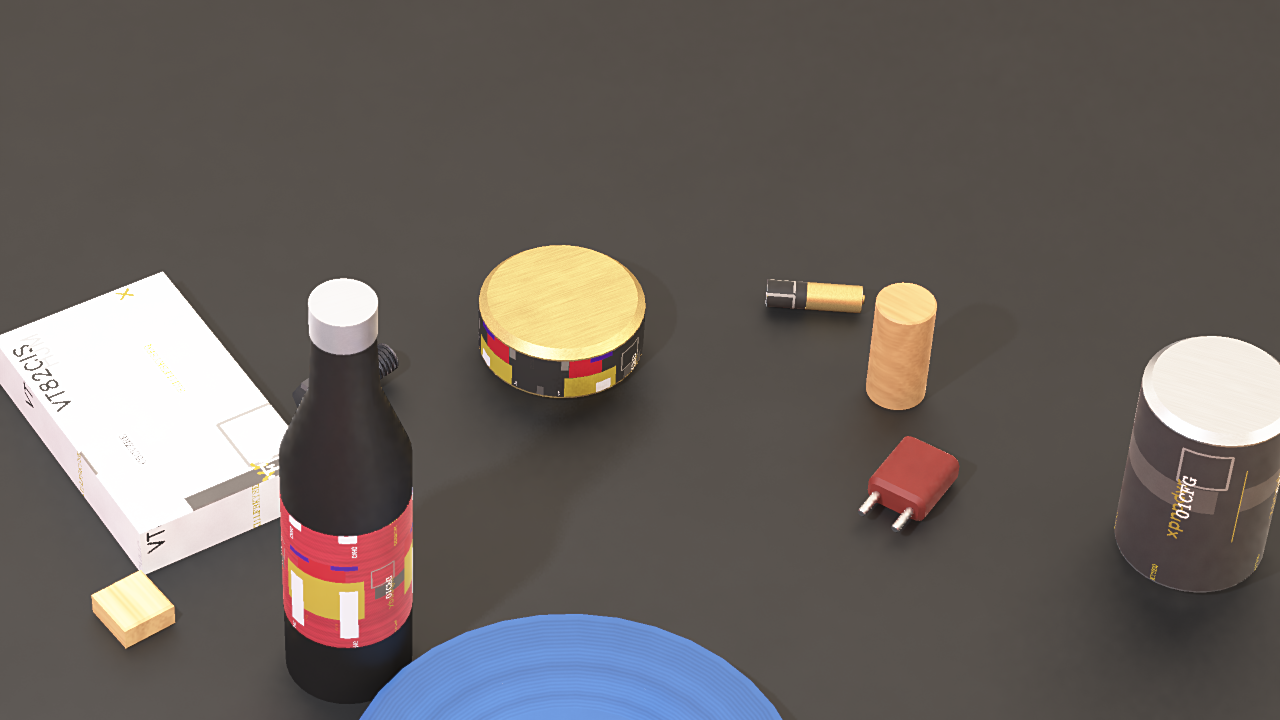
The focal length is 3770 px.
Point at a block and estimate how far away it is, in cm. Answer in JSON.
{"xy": [133, 609], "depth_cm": 178.6}
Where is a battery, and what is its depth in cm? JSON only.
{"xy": [814, 296], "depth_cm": 196.4}
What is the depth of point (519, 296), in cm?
192.1
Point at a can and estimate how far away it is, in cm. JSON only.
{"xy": [561, 321], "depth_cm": 190.9}
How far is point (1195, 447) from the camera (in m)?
1.77
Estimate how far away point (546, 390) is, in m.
1.91
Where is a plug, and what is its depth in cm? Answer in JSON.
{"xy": [911, 480], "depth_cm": 186.4}
